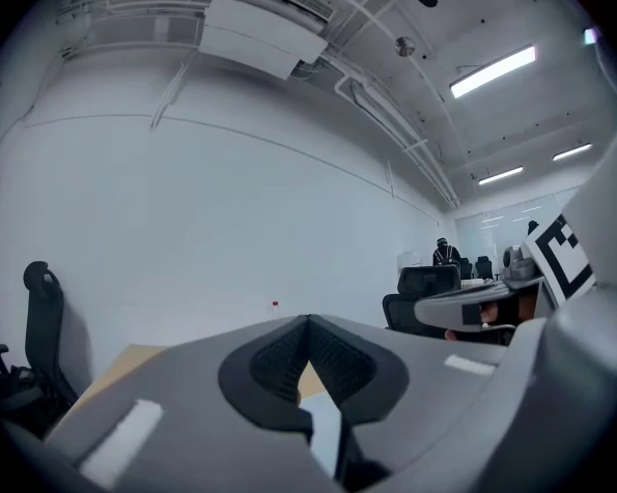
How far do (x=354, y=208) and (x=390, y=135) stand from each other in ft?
4.172

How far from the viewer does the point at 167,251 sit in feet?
2.149

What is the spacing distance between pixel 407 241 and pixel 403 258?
510 millimetres

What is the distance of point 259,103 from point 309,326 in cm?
171.3

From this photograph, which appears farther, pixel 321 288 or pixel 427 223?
pixel 427 223

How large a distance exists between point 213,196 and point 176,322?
28.76 inches

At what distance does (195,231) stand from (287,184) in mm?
705

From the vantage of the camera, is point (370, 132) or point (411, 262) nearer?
point (411, 262)

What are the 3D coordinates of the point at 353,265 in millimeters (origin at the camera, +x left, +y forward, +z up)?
(-401, 1372, -175)

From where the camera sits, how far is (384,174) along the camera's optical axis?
2.059 meters

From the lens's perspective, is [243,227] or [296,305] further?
[296,305]

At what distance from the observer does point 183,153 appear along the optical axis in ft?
2.355

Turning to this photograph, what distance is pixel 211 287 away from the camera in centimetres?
75.9

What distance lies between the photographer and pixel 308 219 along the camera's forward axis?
117.4cm

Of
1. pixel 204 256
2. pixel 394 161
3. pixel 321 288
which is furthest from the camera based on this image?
pixel 394 161

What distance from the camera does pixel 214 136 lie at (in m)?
0.832

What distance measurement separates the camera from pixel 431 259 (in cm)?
279.1

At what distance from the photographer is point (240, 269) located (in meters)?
0.859

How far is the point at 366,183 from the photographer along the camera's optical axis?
1.726 metres

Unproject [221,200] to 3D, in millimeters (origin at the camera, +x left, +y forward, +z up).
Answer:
(520, 841, 272)

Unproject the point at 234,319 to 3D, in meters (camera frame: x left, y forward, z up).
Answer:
(0.415, 0.799, -0.417)

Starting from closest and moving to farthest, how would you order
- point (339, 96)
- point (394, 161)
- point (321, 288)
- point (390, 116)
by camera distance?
point (321, 288) → point (390, 116) → point (339, 96) → point (394, 161)

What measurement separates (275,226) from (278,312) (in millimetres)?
549
